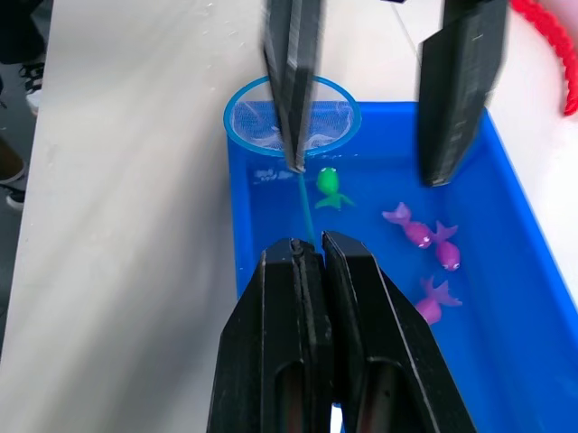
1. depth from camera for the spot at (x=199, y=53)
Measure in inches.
Roughly 13.7in.
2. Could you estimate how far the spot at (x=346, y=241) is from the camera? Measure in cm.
Roughly 8.1cm.
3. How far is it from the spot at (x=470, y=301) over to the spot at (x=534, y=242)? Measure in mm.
Roughly 61mm.
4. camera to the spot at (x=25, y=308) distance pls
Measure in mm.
Roughly 225mm.
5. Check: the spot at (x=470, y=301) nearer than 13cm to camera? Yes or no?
No.
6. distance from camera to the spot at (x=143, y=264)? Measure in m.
Roughly 0.248m.
